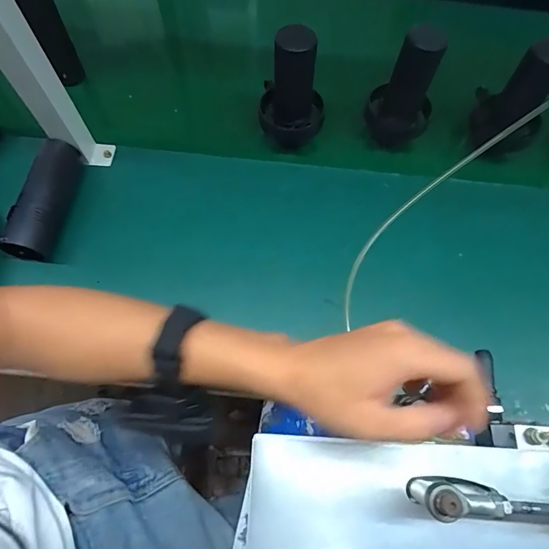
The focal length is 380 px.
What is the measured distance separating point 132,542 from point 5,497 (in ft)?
0.451

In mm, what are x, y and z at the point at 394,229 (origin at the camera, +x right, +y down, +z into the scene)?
(177, -67, 564)

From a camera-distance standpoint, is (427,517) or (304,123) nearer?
(427,517)

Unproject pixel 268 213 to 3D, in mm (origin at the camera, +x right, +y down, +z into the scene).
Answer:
(-10, -97, 609)

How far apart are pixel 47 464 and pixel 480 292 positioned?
57.7 cm

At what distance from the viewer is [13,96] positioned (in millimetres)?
741

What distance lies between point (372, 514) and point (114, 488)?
286mm

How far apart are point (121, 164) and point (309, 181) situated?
0.942ft

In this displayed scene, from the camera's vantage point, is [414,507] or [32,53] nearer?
[414,507]

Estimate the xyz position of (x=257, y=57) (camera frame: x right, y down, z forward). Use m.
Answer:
(-0.032, -0.407, 0.718)

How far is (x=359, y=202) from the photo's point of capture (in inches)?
23.56

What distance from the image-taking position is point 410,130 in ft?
1.919

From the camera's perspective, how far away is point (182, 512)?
459 mm

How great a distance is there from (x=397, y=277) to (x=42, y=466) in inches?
19.57

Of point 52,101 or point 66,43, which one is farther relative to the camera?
point 66,43

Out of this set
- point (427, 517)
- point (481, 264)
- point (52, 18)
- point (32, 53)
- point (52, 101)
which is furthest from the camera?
point (52, 18)

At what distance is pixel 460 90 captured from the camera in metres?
0.623

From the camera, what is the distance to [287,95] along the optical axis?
57.0 cm

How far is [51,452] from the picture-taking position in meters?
0.416

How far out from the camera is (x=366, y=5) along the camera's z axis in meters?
1.162

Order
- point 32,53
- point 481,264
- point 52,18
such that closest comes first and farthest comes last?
point 32,53 < point 481,264 < point 52,18

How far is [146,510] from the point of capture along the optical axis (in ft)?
1.474

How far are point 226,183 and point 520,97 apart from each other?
1.416 ft
